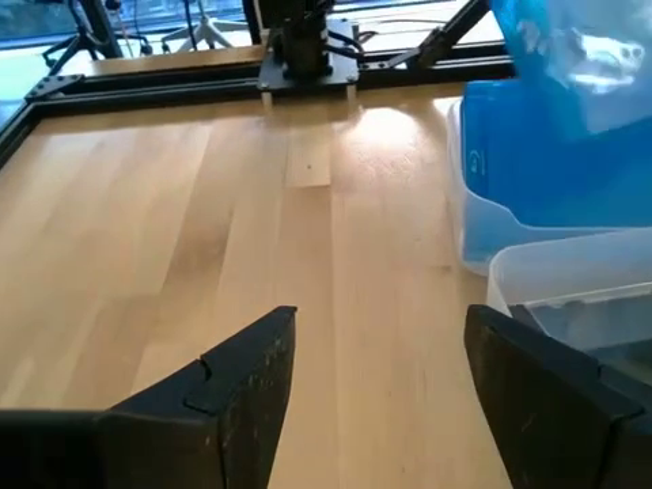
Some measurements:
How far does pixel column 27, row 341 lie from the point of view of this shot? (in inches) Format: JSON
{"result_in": 13.2}
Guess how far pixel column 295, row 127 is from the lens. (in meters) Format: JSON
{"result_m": 0.521}
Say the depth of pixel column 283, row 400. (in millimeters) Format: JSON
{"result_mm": 91}
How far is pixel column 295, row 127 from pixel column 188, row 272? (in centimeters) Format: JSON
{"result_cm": 23.4}
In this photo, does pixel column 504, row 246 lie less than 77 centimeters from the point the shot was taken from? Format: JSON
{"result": true}
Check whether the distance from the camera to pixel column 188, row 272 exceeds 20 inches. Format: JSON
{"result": false}
